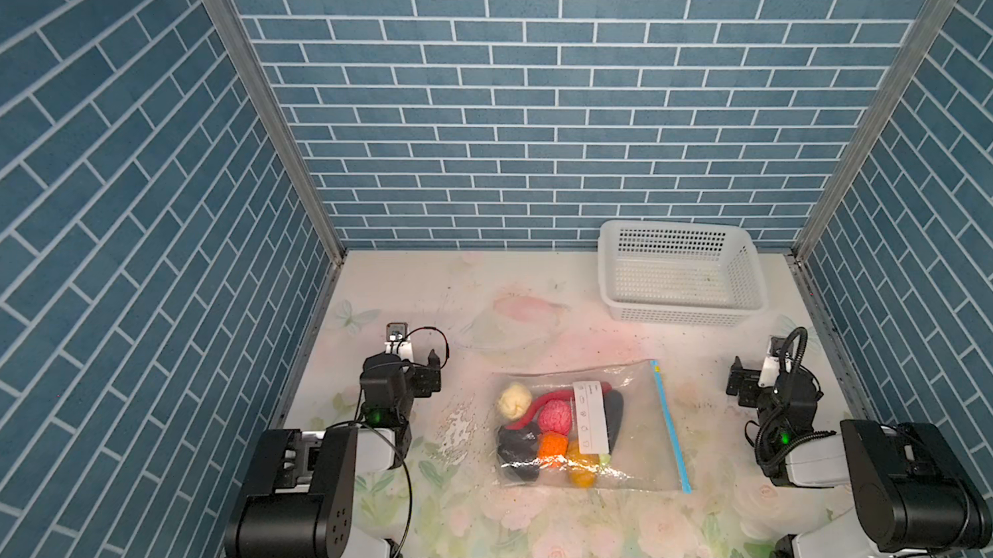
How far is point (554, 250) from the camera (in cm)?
127.2
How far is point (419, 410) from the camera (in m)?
0.954
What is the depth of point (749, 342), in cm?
107.0
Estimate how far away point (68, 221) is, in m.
0.569
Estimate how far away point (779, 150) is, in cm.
104.8
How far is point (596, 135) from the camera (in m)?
1.018
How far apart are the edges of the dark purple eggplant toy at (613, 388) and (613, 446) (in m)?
0.115
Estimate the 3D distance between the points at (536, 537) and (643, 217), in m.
0.754
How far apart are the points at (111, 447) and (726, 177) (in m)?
1.167
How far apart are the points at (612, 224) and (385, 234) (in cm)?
57.3
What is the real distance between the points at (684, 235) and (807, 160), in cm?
30.3
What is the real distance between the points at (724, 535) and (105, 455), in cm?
90.0
